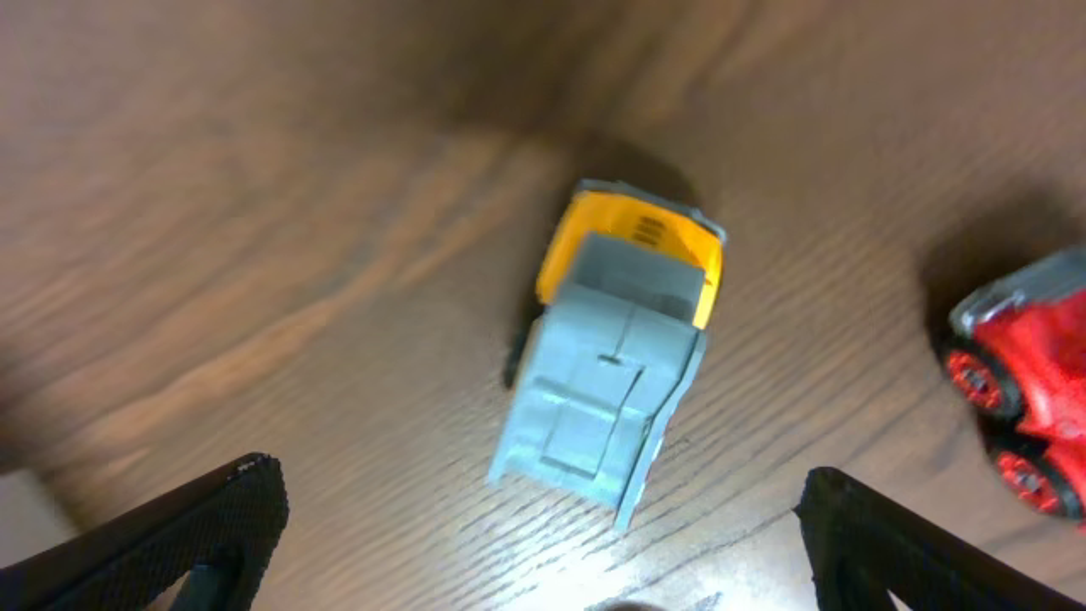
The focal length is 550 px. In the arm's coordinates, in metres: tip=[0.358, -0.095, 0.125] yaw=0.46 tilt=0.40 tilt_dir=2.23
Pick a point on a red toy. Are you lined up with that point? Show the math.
Red toy: at (1012, 355)
Spot straight below the gripper: (559, 412)
Offset right in the image ≈ 0.151 m
Offset up in the image ≈ 0.014 m
Image right, in the arm's axes = (cos(yaw), sin(yaw)) = (cos(0.46), sin(0.46)) = (0.896, 0.444)
Image up, in the arm's axes = (-sin(yaw), cos(yaw)) = (-0.444, 0.896)
Move = offset right × image right + offset up × image up = 0.151 × (0.896, 0.444) + 0.014 × (-0.444, 0.896) = (0.129, 0.080) m
New position = tip + move = (0.358, -0.095) + (0.129, 0.080) = (0.487, -0.015) m
Distance to move = √(0.129² + 0.080²) = 0.152 m
Lined up (within 0.02 m)? 0.152 ≥ 0.02, so no
